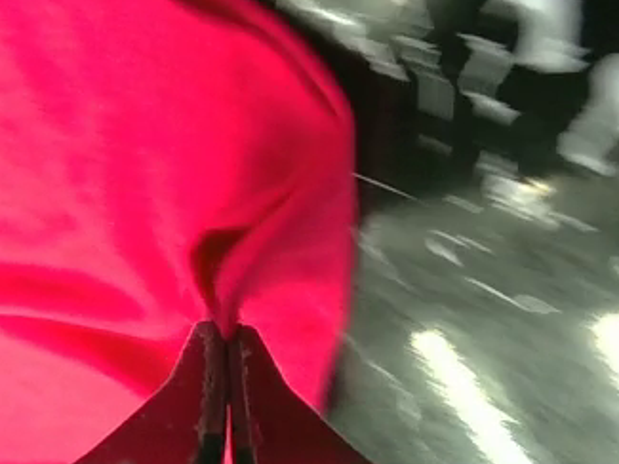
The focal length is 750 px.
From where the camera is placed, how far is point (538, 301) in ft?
0.46

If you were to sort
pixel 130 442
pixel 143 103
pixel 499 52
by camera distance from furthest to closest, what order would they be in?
1. pixel 143 103
2. pixel 499 52
3. pixel 130 442

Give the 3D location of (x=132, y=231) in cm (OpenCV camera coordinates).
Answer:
(-4.1, 0.0, 17.0)

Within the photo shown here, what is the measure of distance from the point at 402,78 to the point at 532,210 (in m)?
0.03

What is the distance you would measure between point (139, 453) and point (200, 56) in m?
0.07

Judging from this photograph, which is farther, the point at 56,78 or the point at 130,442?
the point at 56,78

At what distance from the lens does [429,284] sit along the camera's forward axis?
0.484ft

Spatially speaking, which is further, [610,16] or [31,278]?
[31,278]

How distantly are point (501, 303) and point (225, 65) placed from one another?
0.07m

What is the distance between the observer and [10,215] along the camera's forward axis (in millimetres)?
188

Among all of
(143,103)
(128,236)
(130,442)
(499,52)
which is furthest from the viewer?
(128,236)

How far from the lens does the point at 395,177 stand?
0.13 m

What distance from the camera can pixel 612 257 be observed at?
12.7 centimetres

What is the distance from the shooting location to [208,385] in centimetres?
11.1

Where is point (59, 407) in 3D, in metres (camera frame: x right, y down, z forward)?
(-0.088, 0.062, 0.255)

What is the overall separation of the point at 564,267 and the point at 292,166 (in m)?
0.05

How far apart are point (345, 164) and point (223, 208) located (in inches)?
1.22

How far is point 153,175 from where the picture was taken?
0.15 metres

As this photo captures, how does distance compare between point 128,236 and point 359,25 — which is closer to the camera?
point 359,25

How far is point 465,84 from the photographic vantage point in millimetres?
117

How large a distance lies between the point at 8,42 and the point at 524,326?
0.12m

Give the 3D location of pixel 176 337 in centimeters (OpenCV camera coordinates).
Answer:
(-3.5, 2.8, 19.2)

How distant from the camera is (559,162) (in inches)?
4.70
